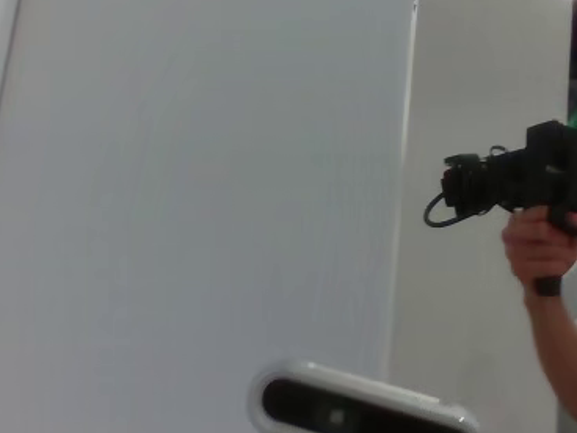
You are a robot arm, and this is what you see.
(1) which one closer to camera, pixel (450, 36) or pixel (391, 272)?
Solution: pixel (391, 272)
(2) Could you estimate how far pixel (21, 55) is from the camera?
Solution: ~92 centimetres
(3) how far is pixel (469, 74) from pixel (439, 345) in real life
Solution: ~57 centimetres
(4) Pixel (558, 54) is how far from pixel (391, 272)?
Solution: ~126 centimetres
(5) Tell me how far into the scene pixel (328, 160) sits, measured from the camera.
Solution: ~87 centimetres
